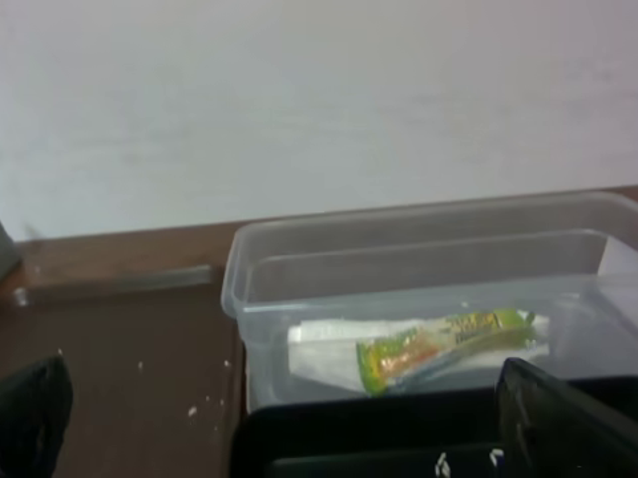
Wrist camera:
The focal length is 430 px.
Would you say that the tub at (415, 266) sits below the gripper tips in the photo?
No.
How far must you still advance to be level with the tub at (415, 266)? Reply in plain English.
Only counting the approach direction, the tub at (415, 266) is forward of the fingertip plane by 0.283 meters.
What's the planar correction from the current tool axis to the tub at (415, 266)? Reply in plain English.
To line the gripper up with the tub at (415, 266) in its own frame, it should move 0.126 meters to the right and 0.120 meters down.
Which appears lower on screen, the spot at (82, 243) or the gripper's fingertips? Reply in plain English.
The gripper's fingertips are lower in the frame.
